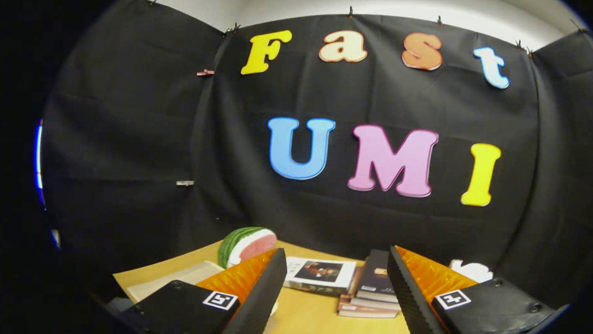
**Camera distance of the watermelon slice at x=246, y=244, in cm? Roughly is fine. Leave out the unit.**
65

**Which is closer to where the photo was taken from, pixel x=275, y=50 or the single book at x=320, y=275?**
single book at x=320, y=275

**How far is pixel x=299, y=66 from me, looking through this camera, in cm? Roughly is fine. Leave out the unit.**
95

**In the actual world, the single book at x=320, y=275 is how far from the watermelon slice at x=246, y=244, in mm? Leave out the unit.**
269

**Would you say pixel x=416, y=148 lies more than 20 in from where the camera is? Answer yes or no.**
Yes

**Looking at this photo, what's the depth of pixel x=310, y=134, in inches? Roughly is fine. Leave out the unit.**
36

